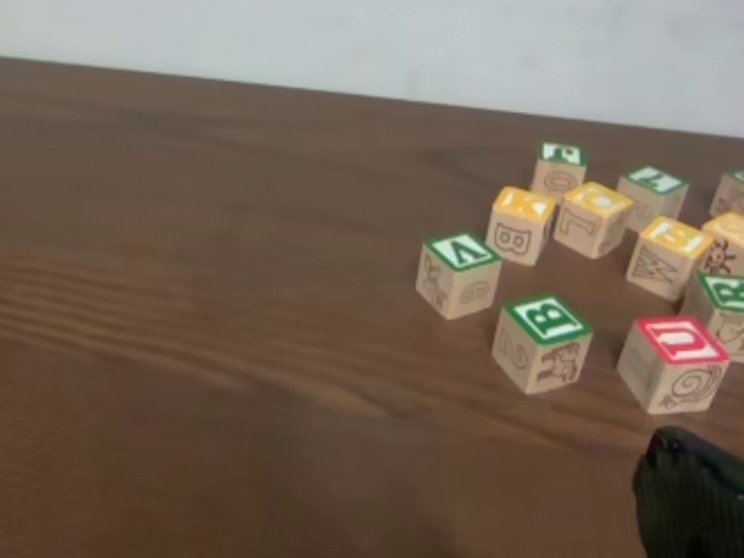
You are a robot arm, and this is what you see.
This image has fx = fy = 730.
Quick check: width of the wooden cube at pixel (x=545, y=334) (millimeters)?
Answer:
About 44 mm.
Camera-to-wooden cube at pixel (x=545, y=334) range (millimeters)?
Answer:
About 320 mm.
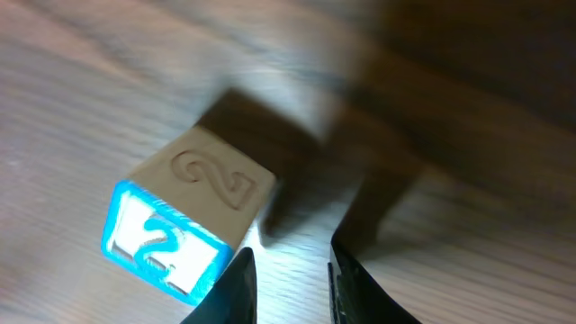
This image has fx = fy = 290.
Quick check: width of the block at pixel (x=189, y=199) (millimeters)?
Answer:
About 31 mm.
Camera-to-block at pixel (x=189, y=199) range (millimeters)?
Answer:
About 70 mm.
